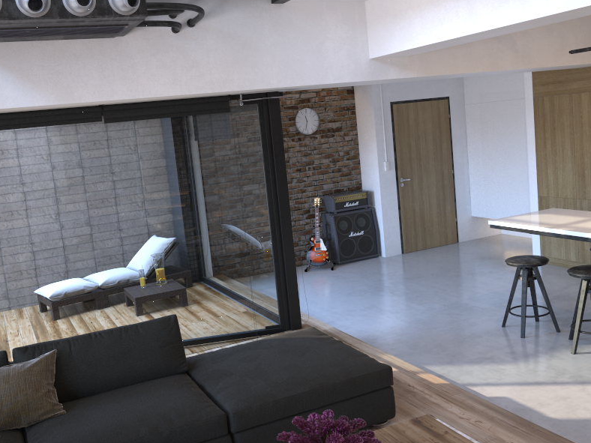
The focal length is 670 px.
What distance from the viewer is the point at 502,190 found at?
9238 millimetres

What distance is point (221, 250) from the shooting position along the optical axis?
5.64 meters

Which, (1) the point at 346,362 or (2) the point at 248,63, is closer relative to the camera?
(1) the point at 346,362

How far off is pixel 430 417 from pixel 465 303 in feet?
12.5

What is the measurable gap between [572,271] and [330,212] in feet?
14.4

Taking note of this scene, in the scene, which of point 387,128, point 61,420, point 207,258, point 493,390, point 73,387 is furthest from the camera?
point 387,128

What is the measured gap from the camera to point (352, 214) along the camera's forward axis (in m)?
9.18

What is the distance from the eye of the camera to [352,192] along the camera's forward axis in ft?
30.5

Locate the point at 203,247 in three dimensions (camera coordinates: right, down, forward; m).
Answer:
(-0.78, 0.22, 5.61)

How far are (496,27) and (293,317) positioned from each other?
2927 mm

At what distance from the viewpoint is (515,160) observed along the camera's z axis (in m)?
8.93

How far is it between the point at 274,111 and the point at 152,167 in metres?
1.11

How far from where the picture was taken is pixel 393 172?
923cm

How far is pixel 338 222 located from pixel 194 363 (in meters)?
5.15

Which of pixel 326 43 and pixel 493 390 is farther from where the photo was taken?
pixel 326 43

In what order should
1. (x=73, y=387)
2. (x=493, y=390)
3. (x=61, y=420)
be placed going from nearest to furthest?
(x=61, y=420) → (x=73, y=387) → (x=493, y=390)

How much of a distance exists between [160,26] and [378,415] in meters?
2.78

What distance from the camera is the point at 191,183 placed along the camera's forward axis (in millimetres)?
5525

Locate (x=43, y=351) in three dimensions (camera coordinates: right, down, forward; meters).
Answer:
(-1.42, 0.73, 3.72)

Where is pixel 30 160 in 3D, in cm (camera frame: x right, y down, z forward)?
(-213, -49, 530)

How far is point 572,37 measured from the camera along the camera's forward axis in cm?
622

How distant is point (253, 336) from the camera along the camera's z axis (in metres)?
5.76
